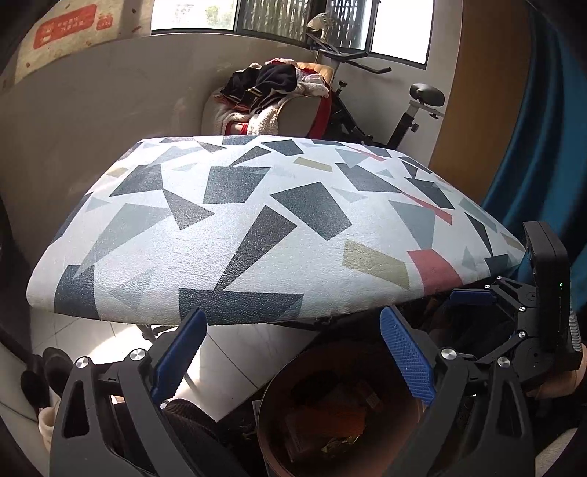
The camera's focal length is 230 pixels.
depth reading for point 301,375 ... 13.2 in
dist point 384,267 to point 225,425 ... 22.0 in
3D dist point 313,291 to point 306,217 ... 4.9 in
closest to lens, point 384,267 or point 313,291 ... point 313,291
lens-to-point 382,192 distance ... 16.1 in
